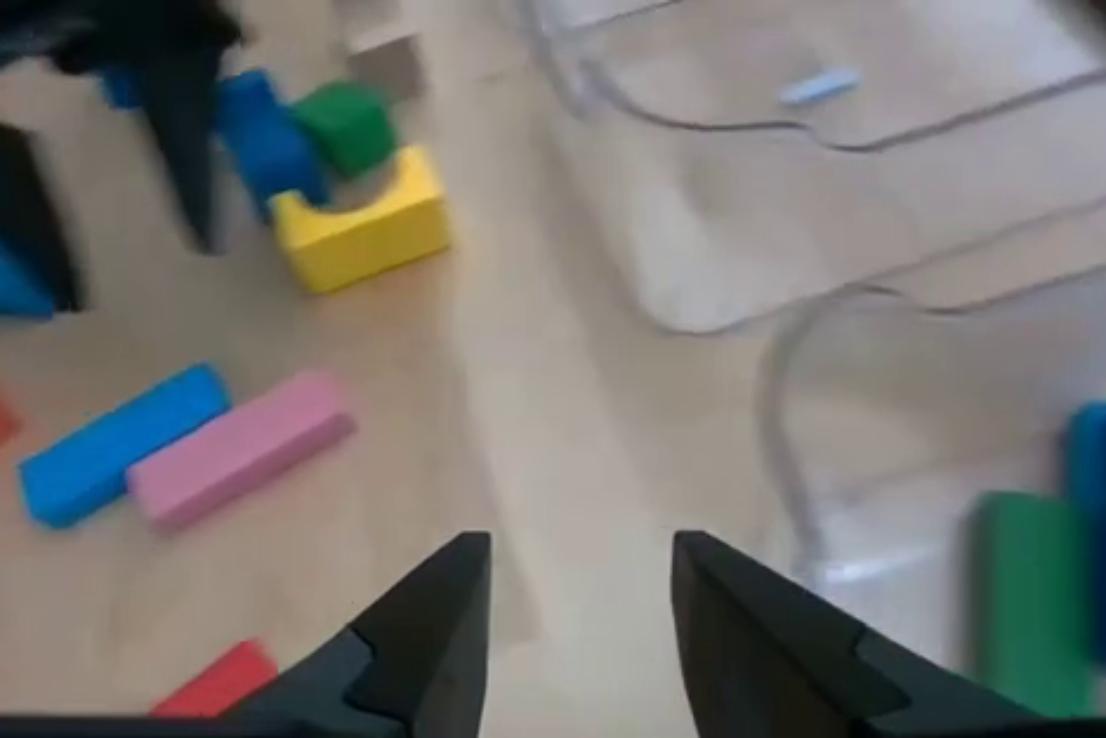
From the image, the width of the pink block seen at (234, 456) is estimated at 1.1 inches.
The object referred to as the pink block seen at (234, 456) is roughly 3.0 inches long.
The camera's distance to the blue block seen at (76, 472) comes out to 10.5 inches.
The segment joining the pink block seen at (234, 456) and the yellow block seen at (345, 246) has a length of 3.5 inches.
